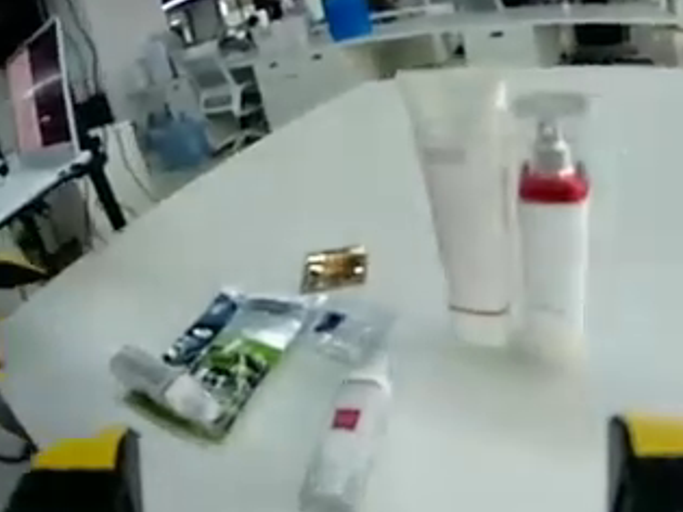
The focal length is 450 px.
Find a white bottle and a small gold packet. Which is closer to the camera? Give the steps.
White bottle: pixel (337, 478), depth ≈ 20.4 cm
Small gold packet: pixel (341, 267), depth ≈ 43.4 cm
Compare the depths: 20.4 < 43.4
Closer to the camera: white bottle
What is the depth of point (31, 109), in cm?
67.8
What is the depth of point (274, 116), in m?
3.203
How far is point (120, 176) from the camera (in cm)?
207.0
